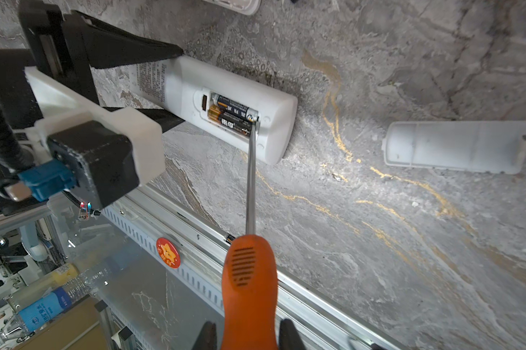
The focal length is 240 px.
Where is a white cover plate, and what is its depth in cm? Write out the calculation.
Position in the image: (455, 145)
Endpoints: (459, 121), (459, 170)
Apparent size = 170 - 121 = 49 px
Physical size: about 2.5 cm
Distance from the camera = focal length * physical size / apparent size = 240 * 2.5 / 49 = 12.2 cm
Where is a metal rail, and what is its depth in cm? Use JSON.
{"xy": [287, 284], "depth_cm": 24.8}
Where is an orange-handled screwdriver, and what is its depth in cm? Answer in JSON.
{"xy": [248, 284], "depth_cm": 8.7}
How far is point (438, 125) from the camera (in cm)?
13.1
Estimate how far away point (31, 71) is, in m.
0.14
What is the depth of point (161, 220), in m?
0.35
